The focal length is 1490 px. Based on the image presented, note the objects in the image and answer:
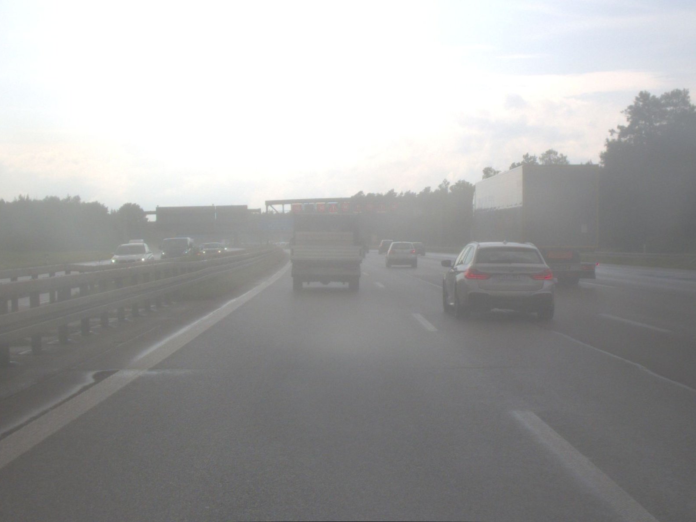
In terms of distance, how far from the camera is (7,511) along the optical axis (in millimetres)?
8377

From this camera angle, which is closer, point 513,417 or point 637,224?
point 513,417

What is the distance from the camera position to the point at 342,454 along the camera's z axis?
10556mm

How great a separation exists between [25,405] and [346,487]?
536 cm

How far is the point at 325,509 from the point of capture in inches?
331

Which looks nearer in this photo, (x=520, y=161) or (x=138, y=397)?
(x=138, y=397)

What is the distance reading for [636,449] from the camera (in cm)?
1070

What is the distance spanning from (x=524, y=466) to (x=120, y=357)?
9.71m

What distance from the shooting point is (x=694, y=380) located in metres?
16.3

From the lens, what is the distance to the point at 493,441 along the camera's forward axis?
11201mm

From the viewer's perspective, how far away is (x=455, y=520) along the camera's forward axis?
803 centimetres

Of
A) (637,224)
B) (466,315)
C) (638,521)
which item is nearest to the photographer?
(638,521)

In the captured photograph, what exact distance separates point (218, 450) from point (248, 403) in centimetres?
317

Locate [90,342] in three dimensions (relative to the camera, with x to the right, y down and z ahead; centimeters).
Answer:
(-374, 118, 2164)

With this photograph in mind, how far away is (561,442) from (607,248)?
3752cm

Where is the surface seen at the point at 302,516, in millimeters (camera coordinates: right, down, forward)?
(-254, 1402, 8248)

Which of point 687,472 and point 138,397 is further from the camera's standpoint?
point 138,397

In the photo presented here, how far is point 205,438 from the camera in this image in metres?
11.5

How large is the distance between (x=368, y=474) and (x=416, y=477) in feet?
1.11

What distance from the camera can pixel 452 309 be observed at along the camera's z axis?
26.3m

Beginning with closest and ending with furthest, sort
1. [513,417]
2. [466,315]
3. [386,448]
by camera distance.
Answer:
[386,448], [513,417], [466,315]

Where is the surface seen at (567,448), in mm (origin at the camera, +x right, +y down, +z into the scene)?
(1593, 1354, 10825)

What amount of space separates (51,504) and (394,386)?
7089 mm
